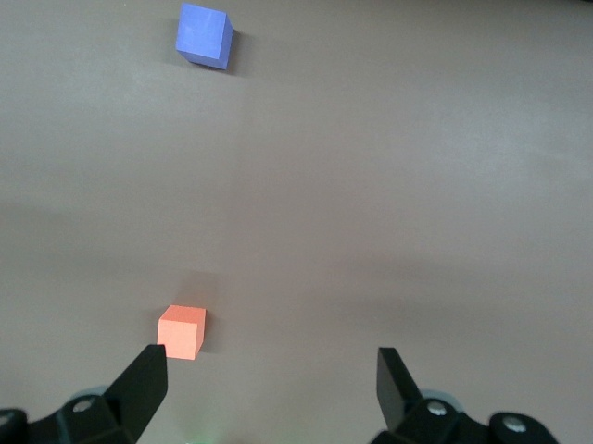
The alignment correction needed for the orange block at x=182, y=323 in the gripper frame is 167 millimetres to the left and 140 millimetres down.
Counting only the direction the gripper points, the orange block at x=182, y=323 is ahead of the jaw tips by 379 millimetres.
